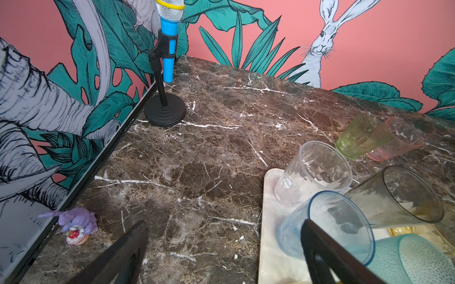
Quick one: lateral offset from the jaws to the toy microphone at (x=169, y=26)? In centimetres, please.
10.1 centimetres left, approximately.

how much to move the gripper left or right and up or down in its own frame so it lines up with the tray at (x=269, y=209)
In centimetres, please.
Go 10.3 centimetres right and 19.2 centimetres down.

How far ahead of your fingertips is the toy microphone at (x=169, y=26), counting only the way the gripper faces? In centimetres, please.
Roughly 31.3 centimetres ahead of the tips.

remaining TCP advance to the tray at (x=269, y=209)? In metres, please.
0.177 metres.

